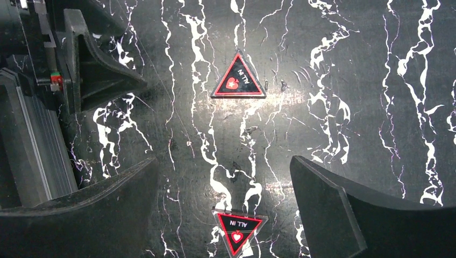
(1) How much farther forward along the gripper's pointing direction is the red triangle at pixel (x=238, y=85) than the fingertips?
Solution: Approximately 148 mm.
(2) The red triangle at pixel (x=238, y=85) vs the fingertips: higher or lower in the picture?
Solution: The red triangle at pixel (x=238, y=85) is higher in the picture.
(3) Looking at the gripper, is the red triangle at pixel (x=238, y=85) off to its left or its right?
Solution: I'd say right.
